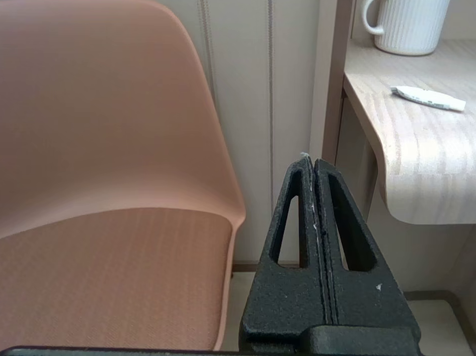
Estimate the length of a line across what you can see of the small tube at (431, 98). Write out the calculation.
Real size ≈ 7.5 cm
Endpoints: (391, 88), (465, 107)
Apparent size = √((465 − 391)² + (107 − 88)²) = 76 px
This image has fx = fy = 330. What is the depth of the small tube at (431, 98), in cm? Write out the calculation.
Depth = focal length × real size / apparent size = 330 × 7.5 / 76 = 32.6 cm
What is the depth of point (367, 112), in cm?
31.6
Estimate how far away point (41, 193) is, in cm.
61.7
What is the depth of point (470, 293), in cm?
81.5
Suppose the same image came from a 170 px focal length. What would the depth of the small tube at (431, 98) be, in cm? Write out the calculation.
Depth = focal length × real size / apparent size = 170 × 7.5 / 76 = 16.8 cm
